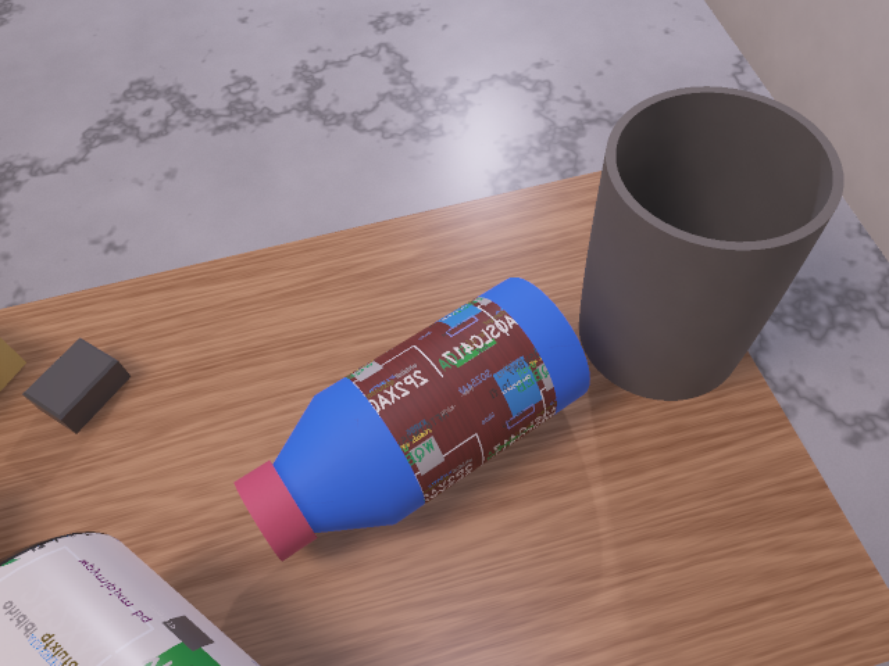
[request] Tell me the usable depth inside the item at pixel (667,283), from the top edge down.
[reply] 0.089 m
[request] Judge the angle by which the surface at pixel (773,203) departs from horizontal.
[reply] 90 deg
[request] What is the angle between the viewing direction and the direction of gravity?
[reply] 33 deg
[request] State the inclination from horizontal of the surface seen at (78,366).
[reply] 0 deg
